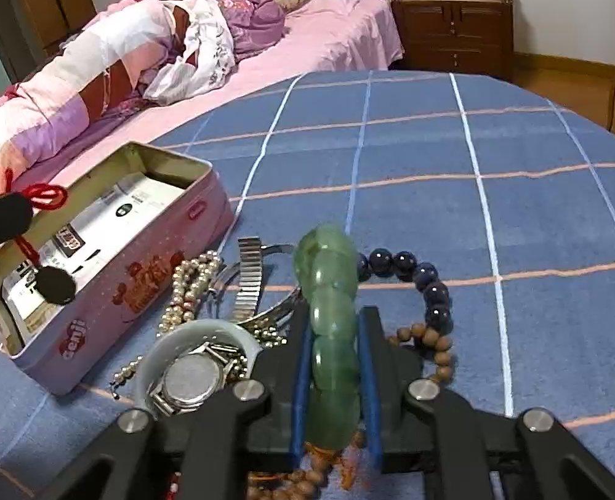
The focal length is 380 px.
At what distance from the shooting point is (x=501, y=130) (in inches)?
10.67

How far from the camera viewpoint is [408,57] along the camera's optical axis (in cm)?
149.8

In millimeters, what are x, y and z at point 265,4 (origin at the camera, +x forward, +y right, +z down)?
(1100, -159, -839)

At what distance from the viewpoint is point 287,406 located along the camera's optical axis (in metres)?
0.078

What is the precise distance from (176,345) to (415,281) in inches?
5.25

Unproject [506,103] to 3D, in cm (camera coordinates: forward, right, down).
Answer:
(29.5, 18.3, -13.4)

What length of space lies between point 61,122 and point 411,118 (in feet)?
2.988

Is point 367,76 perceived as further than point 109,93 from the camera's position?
No

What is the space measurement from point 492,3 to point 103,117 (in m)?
1.473

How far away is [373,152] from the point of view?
0.969 ft

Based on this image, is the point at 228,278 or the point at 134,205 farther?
the point at 134,205

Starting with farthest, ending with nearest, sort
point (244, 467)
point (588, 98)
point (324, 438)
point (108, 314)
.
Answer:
point (588, 98) → point (108, 314) → point (324, 438) → point (244, 467)

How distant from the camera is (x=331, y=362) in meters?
0.103

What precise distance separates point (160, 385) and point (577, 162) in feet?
1.019

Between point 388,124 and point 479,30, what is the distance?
1.381 m

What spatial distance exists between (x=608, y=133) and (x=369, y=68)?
1117 mm

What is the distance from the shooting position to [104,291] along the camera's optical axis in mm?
211

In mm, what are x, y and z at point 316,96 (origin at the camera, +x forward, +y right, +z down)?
(382, 9, -164)

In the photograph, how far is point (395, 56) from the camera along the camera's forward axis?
1.419m

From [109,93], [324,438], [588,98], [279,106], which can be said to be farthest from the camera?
[588,98]

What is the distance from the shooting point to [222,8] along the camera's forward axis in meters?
1.053

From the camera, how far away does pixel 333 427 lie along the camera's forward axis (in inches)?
3.99

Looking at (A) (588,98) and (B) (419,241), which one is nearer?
(B) (419,241)
